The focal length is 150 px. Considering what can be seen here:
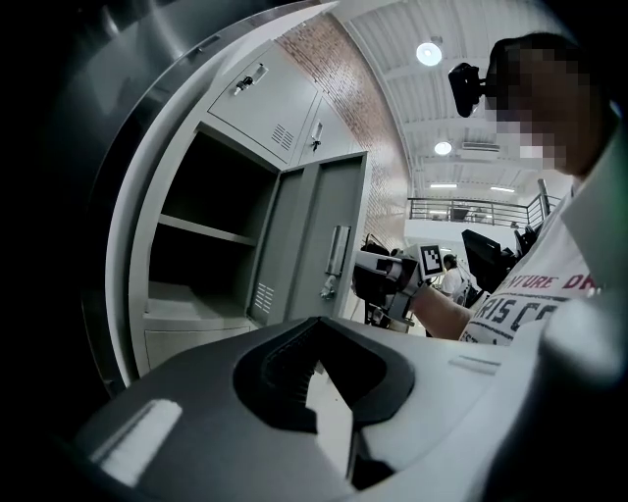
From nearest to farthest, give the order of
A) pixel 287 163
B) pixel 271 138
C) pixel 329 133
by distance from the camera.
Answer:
1. pixel 271 138
2. pixel 287 163
3. pixel 329 133

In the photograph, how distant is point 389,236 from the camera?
3.06 m

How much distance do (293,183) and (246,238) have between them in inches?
7.82

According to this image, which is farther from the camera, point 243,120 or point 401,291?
point 243,120

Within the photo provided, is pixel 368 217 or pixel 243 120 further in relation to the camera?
pixel 368 217

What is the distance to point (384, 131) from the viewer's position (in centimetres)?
244.1

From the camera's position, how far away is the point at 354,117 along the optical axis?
4.941 feet

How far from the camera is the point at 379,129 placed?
219.6cm

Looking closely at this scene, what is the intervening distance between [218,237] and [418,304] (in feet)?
1.51

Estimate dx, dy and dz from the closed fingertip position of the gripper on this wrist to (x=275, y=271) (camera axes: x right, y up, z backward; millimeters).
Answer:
(-104, 0, -241)

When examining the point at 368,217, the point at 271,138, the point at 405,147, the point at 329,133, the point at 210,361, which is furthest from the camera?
the point at 405,147

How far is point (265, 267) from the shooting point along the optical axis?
0.37m

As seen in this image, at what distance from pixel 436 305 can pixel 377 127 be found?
10.290 feet

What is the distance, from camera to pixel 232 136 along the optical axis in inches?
10.83

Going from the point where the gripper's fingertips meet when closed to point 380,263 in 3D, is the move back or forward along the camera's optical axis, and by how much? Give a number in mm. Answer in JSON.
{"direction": "forward", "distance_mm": 127}

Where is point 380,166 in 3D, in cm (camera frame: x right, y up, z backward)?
(115.8, 147.1, -229.5)

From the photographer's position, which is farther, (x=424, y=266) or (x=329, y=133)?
(x=329, y=133)

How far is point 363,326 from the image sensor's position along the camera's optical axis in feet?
0.28

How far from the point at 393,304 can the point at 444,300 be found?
0.366 feet

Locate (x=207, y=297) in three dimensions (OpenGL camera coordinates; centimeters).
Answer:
(-33.8, -15.3, -39.5)

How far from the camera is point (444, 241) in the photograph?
13.126 ft

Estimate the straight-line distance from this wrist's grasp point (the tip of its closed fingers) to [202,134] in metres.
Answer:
0.44

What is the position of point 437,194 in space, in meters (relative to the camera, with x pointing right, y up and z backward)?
(4.895, 2.188, -4.737)

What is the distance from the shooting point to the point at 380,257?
0.24 meters

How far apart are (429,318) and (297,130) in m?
0.62

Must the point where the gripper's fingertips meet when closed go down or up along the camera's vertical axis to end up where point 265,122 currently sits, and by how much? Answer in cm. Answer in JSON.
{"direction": "up", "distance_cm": 41.0}

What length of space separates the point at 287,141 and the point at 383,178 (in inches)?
104.53
